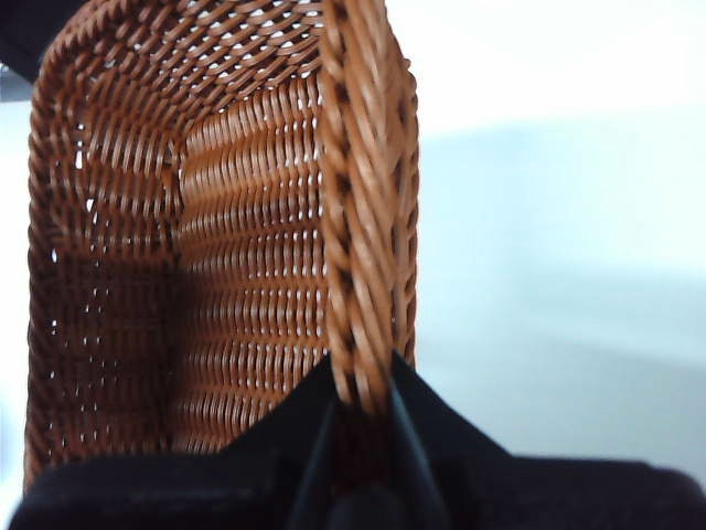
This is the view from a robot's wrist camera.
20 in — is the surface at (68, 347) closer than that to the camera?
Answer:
Yes.
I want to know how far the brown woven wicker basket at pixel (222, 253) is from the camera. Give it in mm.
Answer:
Approx. 228 mm.
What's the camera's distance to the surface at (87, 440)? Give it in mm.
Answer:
Approx. 217 mm.
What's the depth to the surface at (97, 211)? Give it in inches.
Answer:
Approx. 9.2 in.
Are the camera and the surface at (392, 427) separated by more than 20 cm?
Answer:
No.
